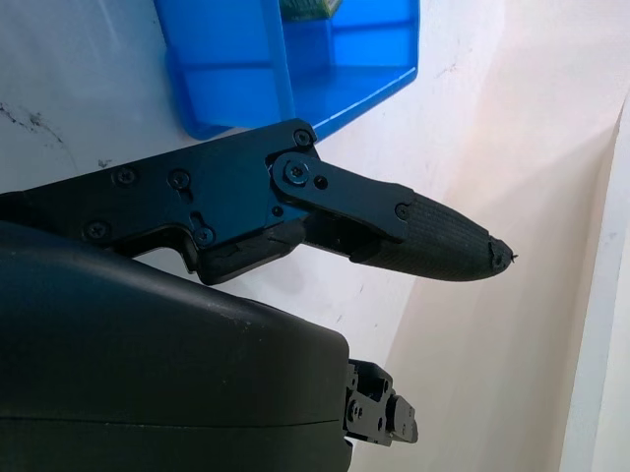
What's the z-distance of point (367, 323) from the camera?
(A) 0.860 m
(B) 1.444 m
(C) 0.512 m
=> C
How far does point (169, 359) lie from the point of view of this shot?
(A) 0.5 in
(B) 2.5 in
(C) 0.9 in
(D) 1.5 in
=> B
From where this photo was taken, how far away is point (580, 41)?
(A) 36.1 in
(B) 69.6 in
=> A
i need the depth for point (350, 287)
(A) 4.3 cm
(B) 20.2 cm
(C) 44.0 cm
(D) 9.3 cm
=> C
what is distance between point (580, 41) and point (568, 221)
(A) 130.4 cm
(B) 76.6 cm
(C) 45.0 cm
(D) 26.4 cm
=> C
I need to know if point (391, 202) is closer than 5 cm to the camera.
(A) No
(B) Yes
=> A
